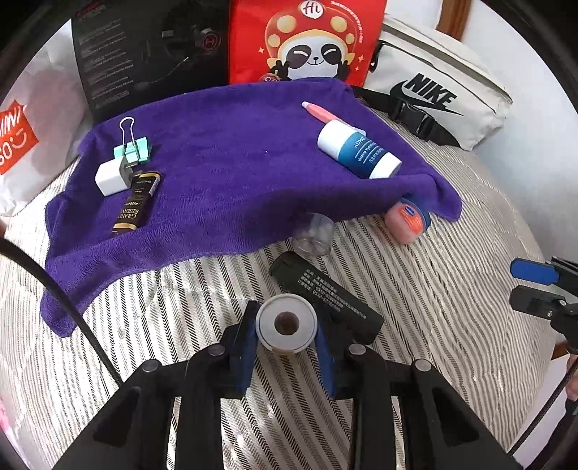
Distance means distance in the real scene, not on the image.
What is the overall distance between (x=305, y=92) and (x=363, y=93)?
0.13m

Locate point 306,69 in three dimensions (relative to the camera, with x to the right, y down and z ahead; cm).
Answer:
(3.0, -26.4, 24.2)

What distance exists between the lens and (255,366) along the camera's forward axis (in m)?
0.12

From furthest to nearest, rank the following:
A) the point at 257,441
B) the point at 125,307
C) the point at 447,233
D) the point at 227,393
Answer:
the point at 447,233 > the point at 125,307 > the point at 257,441 > the point at 227,393

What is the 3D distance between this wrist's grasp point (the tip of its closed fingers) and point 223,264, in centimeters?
5.1

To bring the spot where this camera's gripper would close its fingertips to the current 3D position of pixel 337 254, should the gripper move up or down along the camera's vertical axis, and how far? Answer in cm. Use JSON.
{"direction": "up", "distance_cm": 3.2}

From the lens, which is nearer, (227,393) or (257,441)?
(227,393)

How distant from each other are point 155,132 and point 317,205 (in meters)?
0.22

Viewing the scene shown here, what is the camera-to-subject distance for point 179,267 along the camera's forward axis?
139 millimetres

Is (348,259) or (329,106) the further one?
(329,106)

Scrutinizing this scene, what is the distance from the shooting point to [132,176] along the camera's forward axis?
0.534ft

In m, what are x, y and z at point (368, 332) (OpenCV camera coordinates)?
(0.050, 0.049, 0.122)

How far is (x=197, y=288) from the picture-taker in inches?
5.28

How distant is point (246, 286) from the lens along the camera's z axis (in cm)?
13.9

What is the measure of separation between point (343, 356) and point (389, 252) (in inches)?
4.38

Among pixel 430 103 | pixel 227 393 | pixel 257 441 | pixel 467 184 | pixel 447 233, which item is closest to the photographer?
pixel 227 393

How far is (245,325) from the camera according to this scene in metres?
0.10

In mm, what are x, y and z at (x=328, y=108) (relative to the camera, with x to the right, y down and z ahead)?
(58, -193, 252)

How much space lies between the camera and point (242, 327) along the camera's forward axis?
9.5 cm

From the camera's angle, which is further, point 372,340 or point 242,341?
point 372,340

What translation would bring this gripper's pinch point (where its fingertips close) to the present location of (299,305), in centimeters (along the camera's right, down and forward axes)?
(0.7, -0.9, -2.8)

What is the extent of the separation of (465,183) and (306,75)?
0.28 m

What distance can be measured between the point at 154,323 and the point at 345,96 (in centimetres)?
32.0

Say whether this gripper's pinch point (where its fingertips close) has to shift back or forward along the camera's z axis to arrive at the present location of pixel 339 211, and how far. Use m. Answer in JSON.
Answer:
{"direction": "forward", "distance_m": 0.024}

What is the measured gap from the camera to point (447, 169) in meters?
0.24

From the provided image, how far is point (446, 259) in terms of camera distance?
166mm

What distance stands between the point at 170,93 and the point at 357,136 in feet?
0.84
